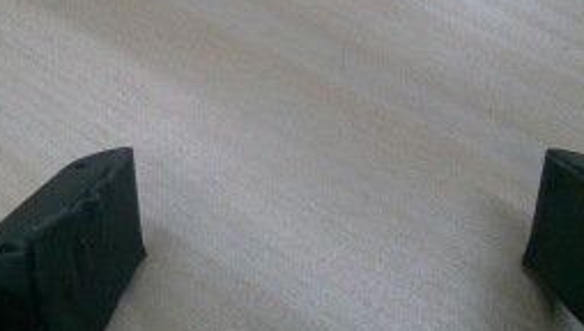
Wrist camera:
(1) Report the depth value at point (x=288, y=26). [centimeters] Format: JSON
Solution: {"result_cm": 12.9}
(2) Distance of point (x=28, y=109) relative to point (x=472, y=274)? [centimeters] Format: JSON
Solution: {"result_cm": 10.7}
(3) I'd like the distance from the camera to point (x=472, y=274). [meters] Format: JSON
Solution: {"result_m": 0.102}
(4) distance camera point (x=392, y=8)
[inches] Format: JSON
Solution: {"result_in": 5.2}
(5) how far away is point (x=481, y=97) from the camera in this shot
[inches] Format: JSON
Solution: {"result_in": 4.7}
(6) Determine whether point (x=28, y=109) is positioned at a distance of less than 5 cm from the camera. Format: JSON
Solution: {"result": false}
